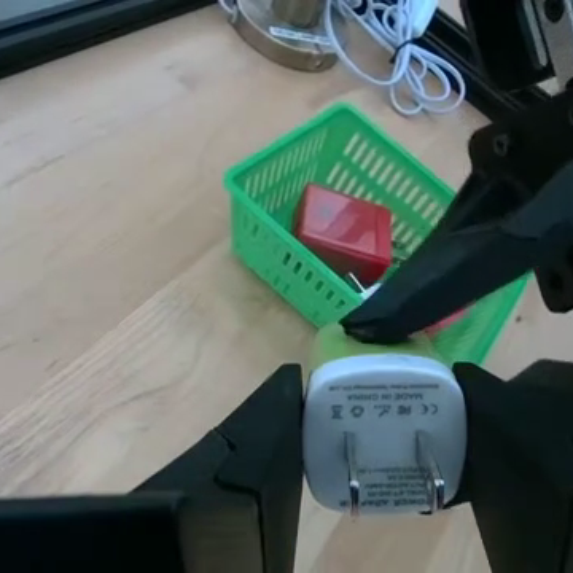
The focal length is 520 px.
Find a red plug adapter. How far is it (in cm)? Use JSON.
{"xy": [343, 223], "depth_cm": 29.6}
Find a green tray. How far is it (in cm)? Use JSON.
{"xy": [339, 153], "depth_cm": 32.1}
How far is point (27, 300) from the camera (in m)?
0.238
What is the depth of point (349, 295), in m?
0.243
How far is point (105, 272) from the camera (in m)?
0.260
